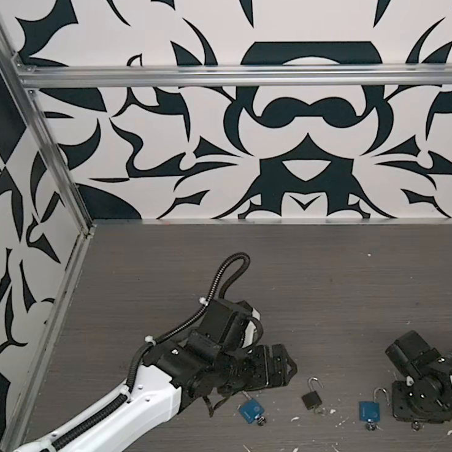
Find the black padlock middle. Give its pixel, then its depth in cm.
(311, 399), 92.6 cm
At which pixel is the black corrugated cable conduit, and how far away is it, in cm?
(229, 258), 66.0 cm
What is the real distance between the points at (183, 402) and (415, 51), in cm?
81.2
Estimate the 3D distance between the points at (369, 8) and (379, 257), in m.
0.569
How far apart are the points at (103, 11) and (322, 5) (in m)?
0.411
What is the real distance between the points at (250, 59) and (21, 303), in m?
0.706
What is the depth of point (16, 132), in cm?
100.6
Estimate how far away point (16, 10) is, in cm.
87.3
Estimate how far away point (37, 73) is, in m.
0.946
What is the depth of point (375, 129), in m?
1.083
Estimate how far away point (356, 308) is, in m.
1.081
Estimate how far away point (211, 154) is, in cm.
112.9
